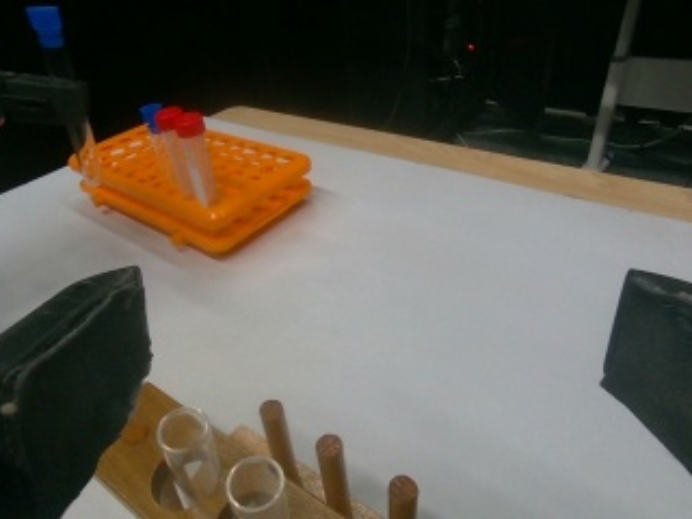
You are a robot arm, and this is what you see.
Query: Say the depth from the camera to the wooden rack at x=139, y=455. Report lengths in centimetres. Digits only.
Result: 15.6
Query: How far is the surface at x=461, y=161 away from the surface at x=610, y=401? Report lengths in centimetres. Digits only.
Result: 33.8
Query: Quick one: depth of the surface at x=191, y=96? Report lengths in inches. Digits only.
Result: 57.9
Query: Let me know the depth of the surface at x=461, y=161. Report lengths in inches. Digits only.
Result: 21.2
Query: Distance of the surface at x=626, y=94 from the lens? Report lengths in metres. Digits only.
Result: 1.537
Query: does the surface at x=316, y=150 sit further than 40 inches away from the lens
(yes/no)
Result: no
